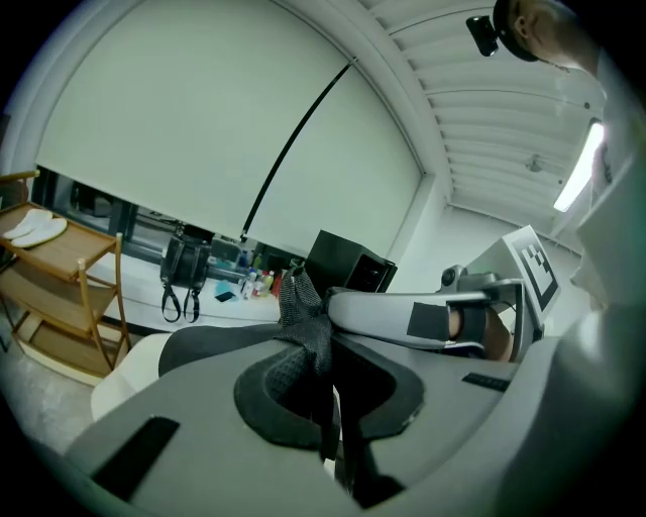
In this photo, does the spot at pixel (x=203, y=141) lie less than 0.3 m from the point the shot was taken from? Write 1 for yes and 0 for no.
0

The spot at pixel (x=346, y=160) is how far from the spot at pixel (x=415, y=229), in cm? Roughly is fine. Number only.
130

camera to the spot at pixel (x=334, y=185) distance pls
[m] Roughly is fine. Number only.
1.11

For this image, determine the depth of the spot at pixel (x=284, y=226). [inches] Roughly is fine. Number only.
40

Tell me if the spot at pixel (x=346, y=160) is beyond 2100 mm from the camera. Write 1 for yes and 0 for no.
0

